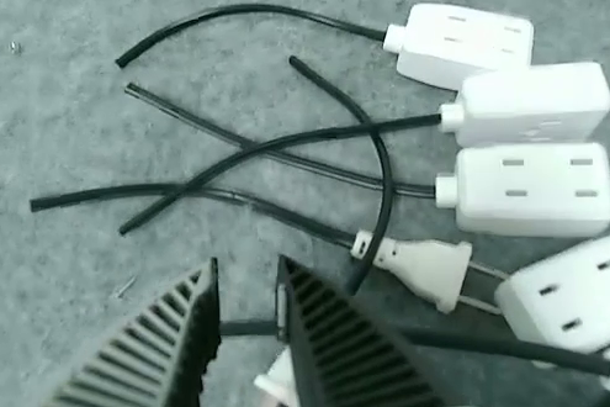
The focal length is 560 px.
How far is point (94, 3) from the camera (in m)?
0.220
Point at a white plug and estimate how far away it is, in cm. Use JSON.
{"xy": [280, 380], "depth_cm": 15.7}
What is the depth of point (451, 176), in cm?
18.0
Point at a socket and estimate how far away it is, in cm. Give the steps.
Pixel: (530, 189)
Edge pixels: (524, 143), (526, 236)
Size in the image = sqrt((526 - 524)^2 + (236 - 143)^2) = 93 px
True size: about 2.9 cm
Distance = focal length * true size / size in the image = 560 * 2.9 / 93 = 17.5 cm
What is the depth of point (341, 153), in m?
0.192
